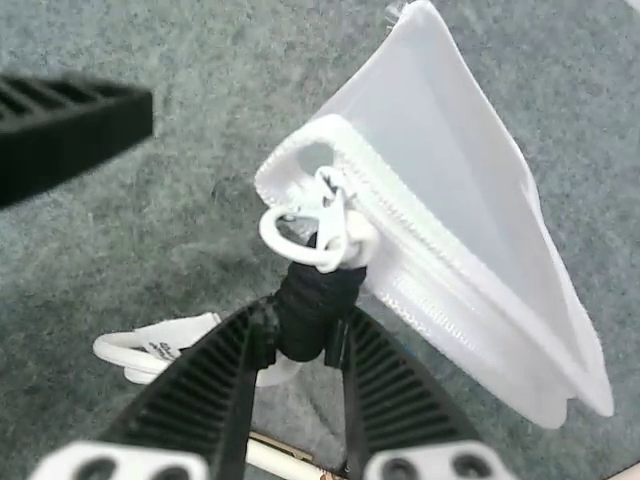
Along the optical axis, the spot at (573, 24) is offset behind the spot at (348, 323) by 23 cm.
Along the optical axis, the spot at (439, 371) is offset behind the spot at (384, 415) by 17 cm.
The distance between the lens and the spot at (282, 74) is 29 cm.
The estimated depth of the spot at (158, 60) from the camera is 29 cm.
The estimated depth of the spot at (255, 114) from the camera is 28 cm.
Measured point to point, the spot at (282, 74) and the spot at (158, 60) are 8 cm apart.
